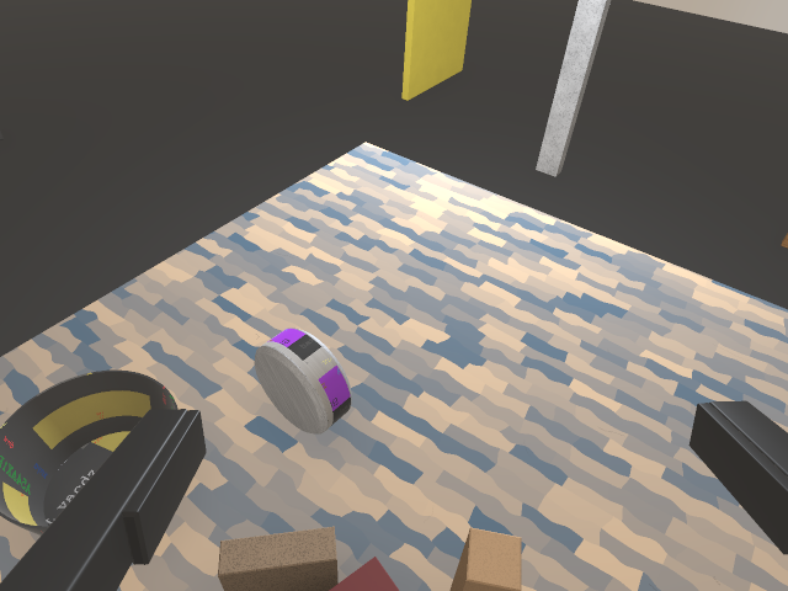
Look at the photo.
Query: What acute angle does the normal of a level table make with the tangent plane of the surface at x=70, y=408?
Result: roughly 13°
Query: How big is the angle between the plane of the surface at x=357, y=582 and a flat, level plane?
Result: roughly 0°
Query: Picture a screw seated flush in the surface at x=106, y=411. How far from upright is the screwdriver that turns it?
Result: roughly 76°
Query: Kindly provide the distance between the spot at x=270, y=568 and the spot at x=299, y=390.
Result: roughly 12.4 cm
